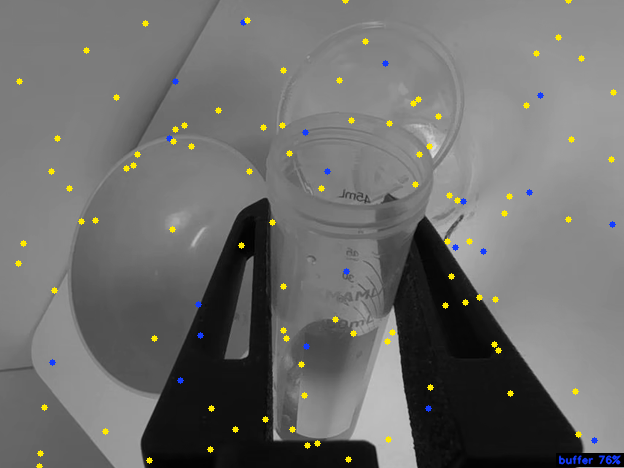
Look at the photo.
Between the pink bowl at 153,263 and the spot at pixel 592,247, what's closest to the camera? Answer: The spot at pixel 592,247 is closest.
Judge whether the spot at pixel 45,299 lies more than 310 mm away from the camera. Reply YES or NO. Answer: YES
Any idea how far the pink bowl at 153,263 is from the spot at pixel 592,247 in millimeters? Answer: About 270 mm.
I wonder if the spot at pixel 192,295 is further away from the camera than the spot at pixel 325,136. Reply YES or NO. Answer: YES
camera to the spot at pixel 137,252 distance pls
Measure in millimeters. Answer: 320 mm or so.
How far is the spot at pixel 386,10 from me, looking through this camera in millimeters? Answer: Depth: 322 mm.
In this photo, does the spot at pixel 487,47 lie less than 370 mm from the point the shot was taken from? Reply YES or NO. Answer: YES
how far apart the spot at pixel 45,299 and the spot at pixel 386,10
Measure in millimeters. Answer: 354 mm
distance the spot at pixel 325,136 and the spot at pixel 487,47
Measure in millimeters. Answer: Around 222 mm, point to point.
